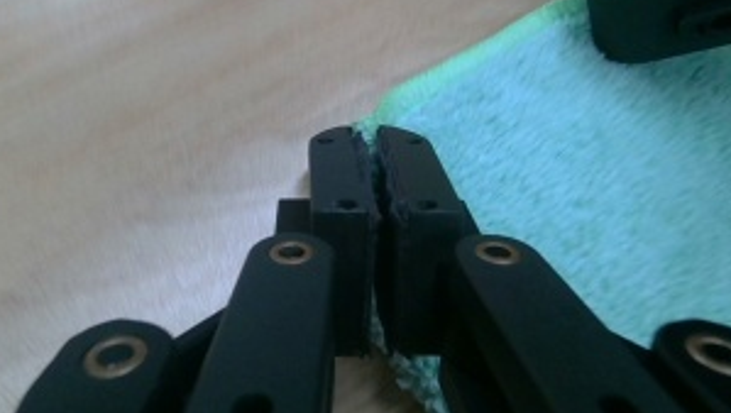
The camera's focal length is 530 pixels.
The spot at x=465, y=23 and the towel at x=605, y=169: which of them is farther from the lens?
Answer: The spot at x=465, y=23.
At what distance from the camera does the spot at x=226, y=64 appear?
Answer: ~12.7 centimeters.
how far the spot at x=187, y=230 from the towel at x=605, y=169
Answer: ~9.2 centimeters.
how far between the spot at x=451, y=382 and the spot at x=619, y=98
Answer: ~9.2 centimeters.
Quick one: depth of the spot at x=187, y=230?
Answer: ~10.9 centimeters.
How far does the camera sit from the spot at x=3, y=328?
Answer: ~9.4 centimeters.
